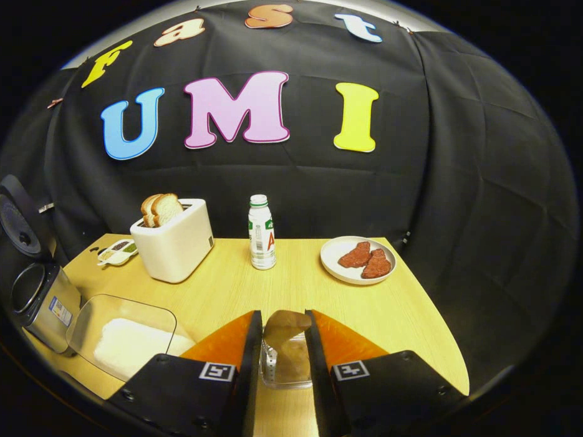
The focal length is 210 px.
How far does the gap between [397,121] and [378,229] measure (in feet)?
1.63

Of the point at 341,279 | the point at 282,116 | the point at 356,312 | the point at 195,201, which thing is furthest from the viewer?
the point at 282,116

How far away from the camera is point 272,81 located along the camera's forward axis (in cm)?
50.8

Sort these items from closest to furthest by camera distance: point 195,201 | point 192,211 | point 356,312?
point 356,312 < point 192,211 < point 195,201

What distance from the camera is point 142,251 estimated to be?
362mm

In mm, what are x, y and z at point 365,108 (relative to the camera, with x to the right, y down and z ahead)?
(262, -441, 568)

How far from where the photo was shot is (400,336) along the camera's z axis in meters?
0.26

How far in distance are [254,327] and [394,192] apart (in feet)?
2.50

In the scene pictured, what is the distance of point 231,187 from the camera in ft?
2.10

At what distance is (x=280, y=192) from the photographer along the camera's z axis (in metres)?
0.66

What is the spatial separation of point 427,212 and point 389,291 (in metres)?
0.52

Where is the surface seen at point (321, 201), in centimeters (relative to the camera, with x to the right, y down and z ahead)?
(10.5, -6.9, 68.9)

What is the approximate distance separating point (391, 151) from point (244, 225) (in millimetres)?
626

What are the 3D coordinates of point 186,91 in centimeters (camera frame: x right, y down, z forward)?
(-35.0, -50.2, 48.2)

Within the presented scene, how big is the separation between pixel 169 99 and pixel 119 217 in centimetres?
57.6

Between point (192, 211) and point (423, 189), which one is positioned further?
point (423, 189)

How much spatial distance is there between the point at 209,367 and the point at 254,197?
1.285ft

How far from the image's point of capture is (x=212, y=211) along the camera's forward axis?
0.67m

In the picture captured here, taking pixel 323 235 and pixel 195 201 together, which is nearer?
pixel 195 201

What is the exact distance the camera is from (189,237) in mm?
441

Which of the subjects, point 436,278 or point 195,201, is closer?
point 195,201

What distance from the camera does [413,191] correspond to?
2.329ft

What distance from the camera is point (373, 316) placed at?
0.32 metres
